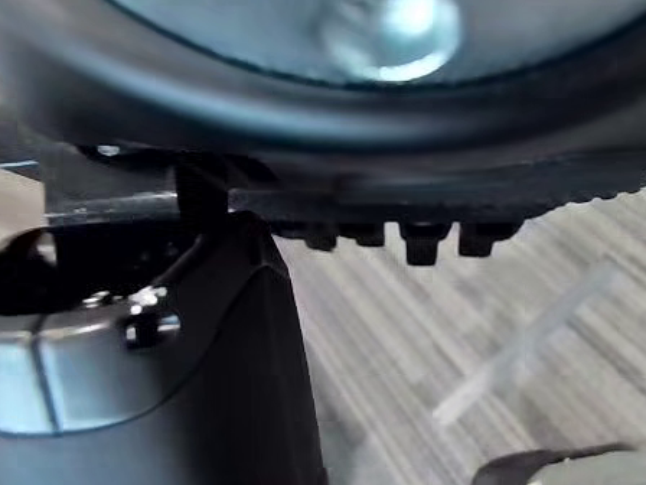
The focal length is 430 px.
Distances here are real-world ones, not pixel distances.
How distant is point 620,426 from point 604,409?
0.073 feet

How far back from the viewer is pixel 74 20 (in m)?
0.044

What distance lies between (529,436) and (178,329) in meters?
0.556

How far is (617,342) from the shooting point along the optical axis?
0.488m

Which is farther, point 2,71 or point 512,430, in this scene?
point 512,430

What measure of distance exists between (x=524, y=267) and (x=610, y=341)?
139 mm

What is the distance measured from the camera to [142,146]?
52 mm

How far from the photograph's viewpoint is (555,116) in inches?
1.85

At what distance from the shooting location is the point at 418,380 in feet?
1.892

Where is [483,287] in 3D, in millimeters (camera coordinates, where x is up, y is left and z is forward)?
(-64, -227, 599)

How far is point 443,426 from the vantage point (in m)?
0.537

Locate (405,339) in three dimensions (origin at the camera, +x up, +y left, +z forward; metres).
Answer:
(-0.141, -0.120, 0.617)

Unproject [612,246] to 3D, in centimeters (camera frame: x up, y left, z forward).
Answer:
(-0.5, -37.5, 54.6)

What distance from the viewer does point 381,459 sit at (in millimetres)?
556

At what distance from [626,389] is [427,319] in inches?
9.83

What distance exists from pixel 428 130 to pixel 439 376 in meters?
0.573

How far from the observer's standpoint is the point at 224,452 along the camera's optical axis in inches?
1.86

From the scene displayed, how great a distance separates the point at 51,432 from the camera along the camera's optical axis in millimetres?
41

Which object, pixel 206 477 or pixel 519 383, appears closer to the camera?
pixel 206 477

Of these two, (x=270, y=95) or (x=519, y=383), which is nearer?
(x=270, y=95)

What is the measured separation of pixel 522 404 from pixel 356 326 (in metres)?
0.256
